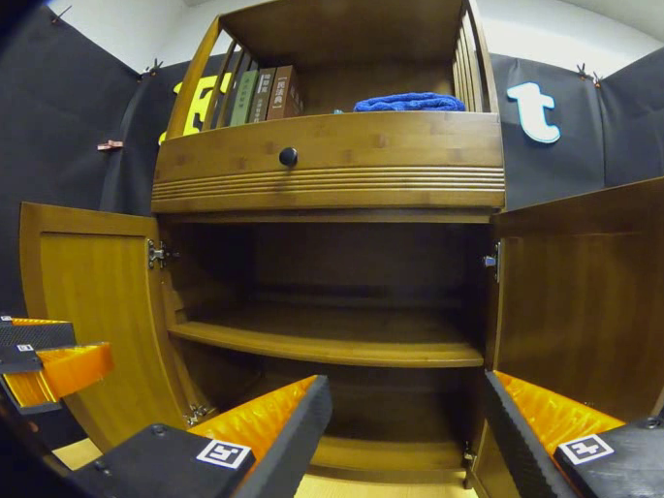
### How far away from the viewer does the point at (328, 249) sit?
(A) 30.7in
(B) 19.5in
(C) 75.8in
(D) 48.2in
A

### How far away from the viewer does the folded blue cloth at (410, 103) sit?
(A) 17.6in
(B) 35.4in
A

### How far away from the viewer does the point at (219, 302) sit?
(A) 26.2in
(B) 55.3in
A

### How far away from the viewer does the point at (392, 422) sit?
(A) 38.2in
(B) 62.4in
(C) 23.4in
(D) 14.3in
C

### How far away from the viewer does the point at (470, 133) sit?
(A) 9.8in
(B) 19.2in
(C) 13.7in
C

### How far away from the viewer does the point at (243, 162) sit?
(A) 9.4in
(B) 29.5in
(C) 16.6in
C

